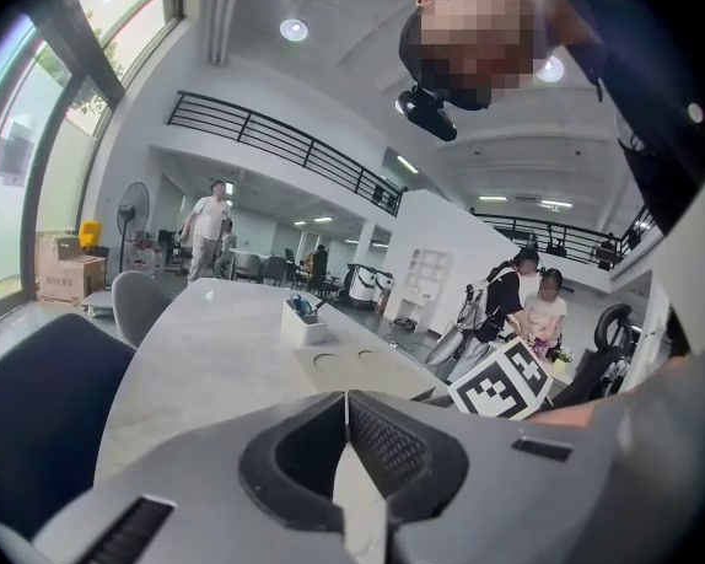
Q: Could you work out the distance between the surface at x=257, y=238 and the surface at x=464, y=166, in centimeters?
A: 813.7 cm
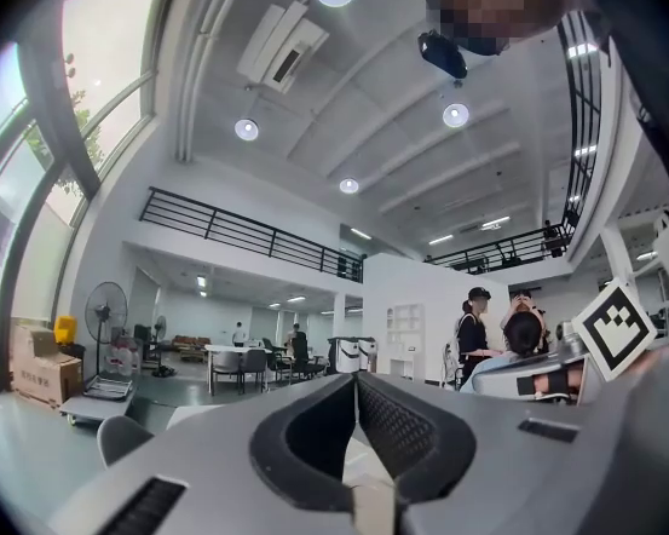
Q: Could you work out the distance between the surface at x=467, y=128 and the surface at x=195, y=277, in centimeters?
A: 826.6 cm
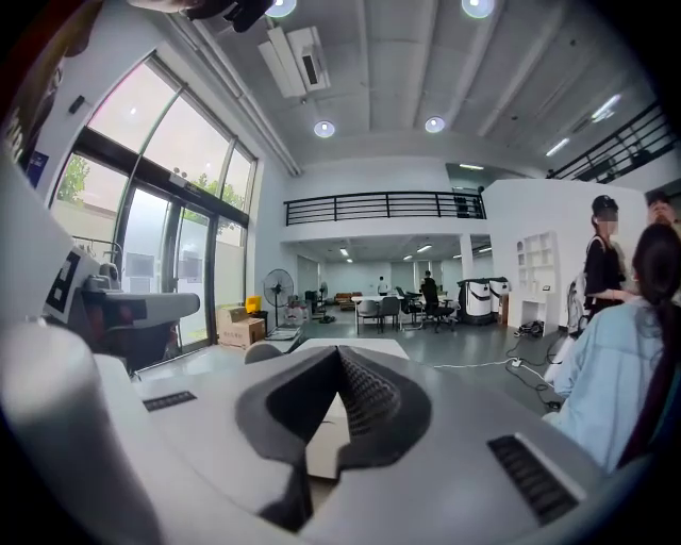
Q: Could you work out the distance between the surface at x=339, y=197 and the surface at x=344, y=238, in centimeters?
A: 125.9 cm
